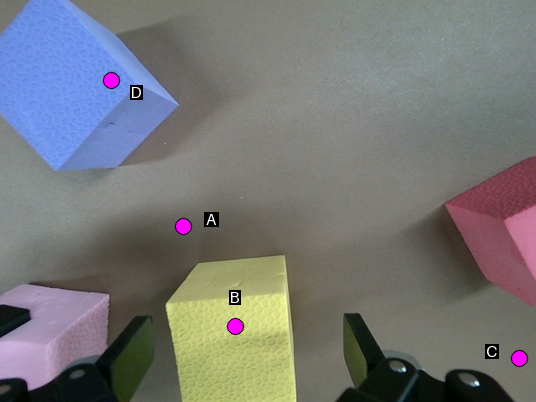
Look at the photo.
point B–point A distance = 8.4 cm
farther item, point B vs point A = point A
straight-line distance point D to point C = 30.2 cm
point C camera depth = 21.9 cm
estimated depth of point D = 14.9 cm
